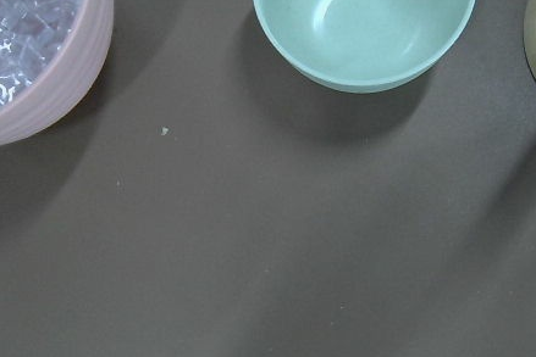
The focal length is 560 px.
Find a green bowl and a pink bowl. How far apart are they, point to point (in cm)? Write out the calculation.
Green bowl: pixel (362, 31), depth ≈ 38.0 cm
Pink bowl: pixel (71, 72), depth ≈ 31.7 cm
Difference across the image ≈ 17.4 cm
Depth difference = 38.0 − 31.7 = 6.3 cm
Distance = √(difference across the image² + depth difference²) = √(17.4² + 6.3²) = 18.5 cm
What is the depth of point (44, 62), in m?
0.345
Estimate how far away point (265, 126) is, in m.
0.388
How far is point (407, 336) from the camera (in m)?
0.367
